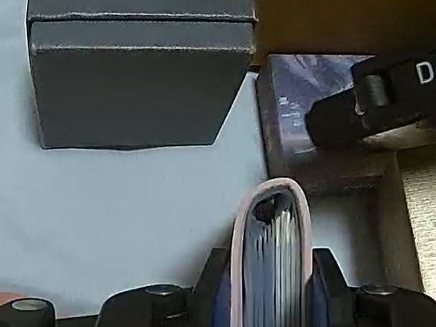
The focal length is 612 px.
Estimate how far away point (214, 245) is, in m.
0.23
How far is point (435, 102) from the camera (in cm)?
17.7
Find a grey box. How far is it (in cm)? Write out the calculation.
Pixel: (141, 56)
Endpoints: (28, 57), (253, 57)
Span in pixels = 253 - 28 = 225 px
Real span ≈ 7.1 cm
Distance from the camera = focal length · real span / span in pixels = 612 · 7.1 / 225 = 19.3 cm
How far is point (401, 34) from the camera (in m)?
0.26
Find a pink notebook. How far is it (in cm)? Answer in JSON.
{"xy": [272, 269], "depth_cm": 13.7}
